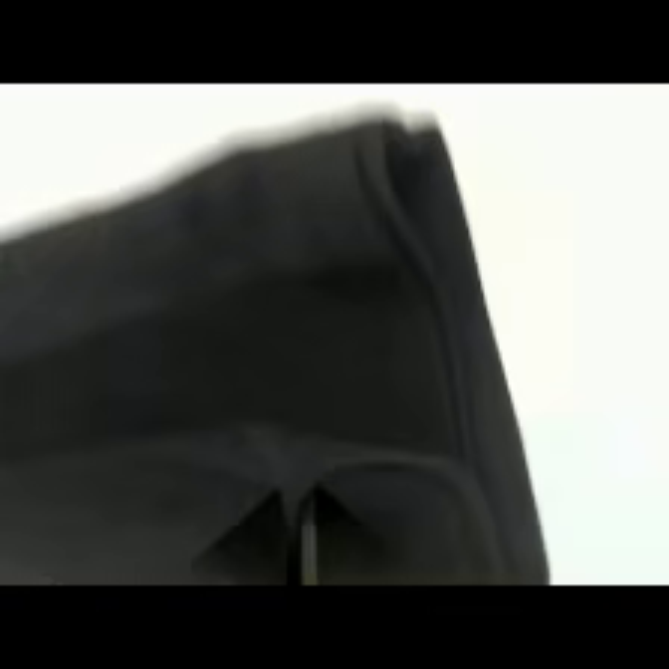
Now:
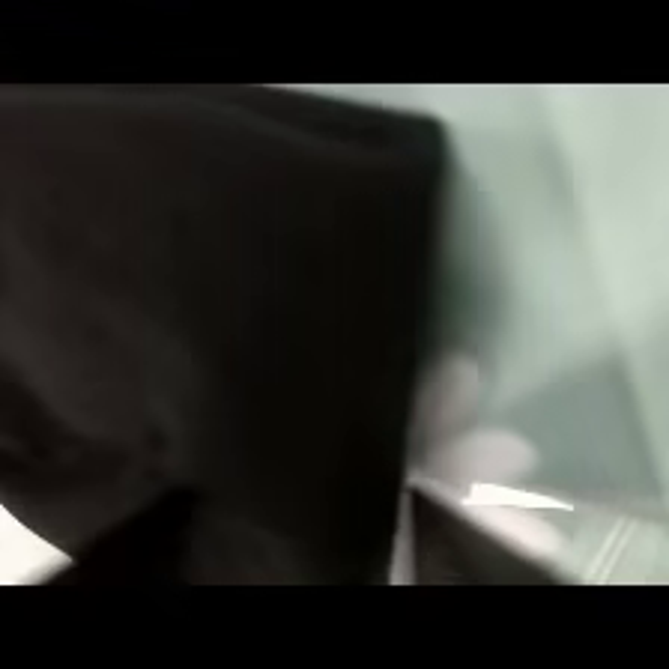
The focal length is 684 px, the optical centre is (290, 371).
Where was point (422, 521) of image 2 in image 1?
on the gripper
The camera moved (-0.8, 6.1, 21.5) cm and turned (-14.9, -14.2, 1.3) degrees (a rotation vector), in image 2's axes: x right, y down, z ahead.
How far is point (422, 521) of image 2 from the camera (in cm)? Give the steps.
Same point in image 1: it moves with the camera, so can't triangulate
Estimated depth ≈ 17.3 cm
